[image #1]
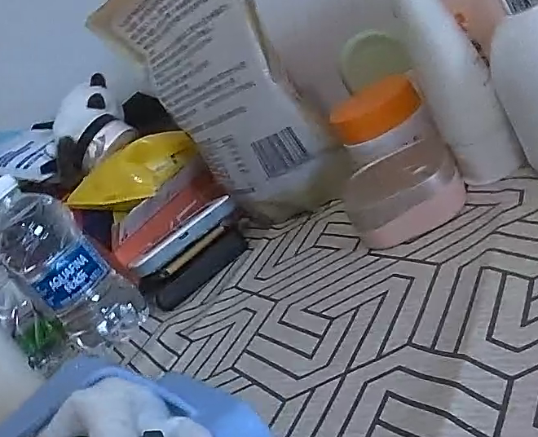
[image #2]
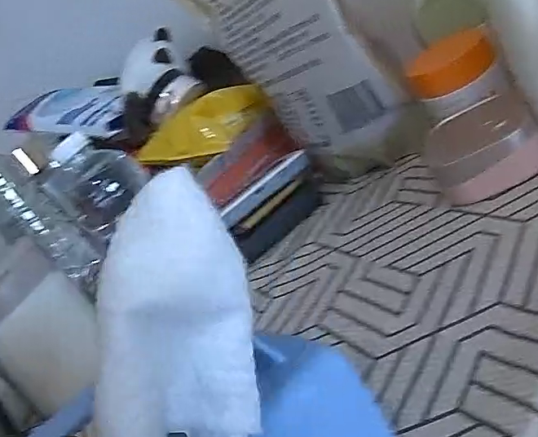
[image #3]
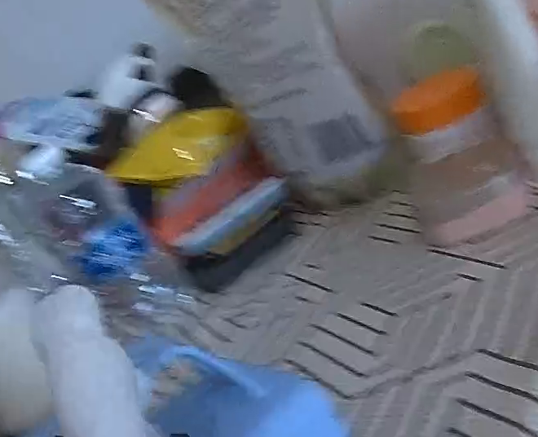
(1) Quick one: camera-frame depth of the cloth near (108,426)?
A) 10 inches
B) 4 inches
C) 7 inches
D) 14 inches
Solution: B
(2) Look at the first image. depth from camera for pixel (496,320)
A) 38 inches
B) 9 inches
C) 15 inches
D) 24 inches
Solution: B
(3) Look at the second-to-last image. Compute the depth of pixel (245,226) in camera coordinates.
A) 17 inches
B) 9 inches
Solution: A
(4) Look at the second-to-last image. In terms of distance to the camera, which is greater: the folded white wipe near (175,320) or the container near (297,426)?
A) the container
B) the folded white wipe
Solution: A
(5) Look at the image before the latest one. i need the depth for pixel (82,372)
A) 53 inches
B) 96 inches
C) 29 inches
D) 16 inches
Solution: D
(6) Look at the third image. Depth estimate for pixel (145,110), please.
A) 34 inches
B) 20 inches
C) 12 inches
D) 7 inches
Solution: B
